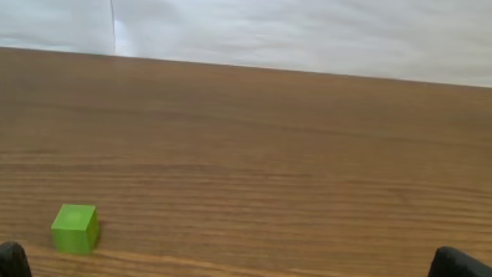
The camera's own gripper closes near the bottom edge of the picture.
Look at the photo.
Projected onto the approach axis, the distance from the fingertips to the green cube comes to 16.3 cm.
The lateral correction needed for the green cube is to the left.
